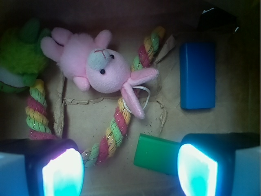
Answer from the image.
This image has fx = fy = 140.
- the green rectangular block @ (157, 154) camera distance (cm): 13.9
- true distance the pink plush bunny @ (100, 67) to the green plush toy @ (20, 53) (cm): 7.9
- the bright-blue flat rectangular block @ (198, 75) depth estimate (cm): 13.5
- depth at point (164, 127) (cm): 15.3
